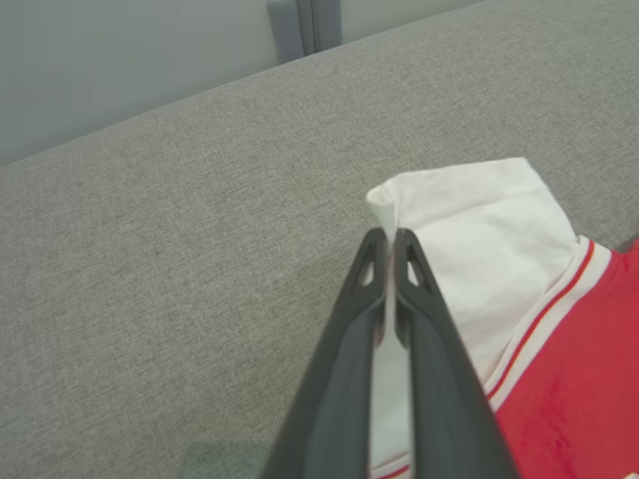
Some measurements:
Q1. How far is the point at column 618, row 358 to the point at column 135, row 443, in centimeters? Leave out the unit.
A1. 22.7

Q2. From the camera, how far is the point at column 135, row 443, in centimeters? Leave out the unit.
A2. 17.0

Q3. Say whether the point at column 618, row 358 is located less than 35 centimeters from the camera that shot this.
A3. Yes

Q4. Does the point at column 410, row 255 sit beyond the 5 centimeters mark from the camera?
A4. Yes

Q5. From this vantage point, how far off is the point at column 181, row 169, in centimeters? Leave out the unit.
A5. 22.4

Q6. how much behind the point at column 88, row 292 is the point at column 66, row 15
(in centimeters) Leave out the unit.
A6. 20.9

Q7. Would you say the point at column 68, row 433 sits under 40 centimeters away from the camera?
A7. Yes

